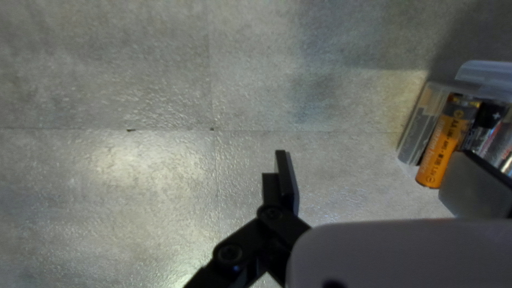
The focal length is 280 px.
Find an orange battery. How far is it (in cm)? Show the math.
Location: (461, 108)
Edges: (425, 186), (464, 99)
Apparent size = √((464 − 425)² + (186 − 99)²) = 95 px
Real size ≈ 5.4 cm
Depth = focal length × real size / apparent size = 280 × 5.4 / 95 = 15.9 cm
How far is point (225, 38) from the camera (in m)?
0.156
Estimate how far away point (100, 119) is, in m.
0.178
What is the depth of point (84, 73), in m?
0.165
